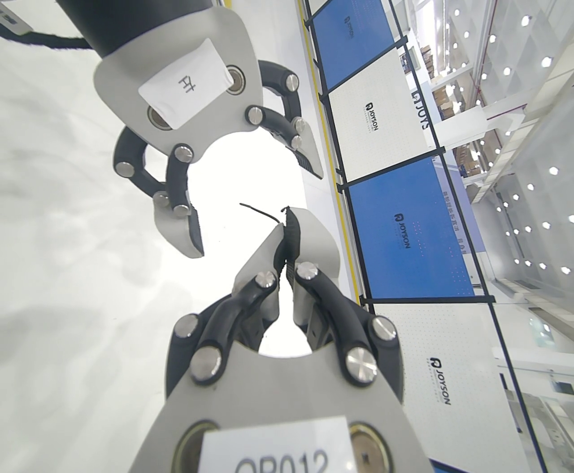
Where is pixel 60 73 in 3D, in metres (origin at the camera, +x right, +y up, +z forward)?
(-0.261, 0.176, 0.222)

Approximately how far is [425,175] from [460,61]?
5238 mm

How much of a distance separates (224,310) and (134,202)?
0.856ft

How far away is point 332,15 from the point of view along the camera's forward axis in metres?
2.73

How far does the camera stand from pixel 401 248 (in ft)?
7.23

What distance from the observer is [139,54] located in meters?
0.08

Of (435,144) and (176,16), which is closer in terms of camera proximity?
(176,16)

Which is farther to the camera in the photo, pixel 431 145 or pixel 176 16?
pixel 431 145

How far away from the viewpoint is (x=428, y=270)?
6.699 ft

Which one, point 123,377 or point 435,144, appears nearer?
point 123,377

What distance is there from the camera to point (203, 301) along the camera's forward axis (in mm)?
298

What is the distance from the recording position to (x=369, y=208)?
7.936ft

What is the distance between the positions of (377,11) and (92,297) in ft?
12.06

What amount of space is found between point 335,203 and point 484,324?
67.85 inches

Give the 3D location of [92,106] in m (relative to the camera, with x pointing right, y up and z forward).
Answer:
(-0.241, 0.148, 0.240)

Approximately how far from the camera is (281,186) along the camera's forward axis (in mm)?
531

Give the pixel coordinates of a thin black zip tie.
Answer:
(262,212)

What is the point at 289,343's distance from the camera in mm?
419
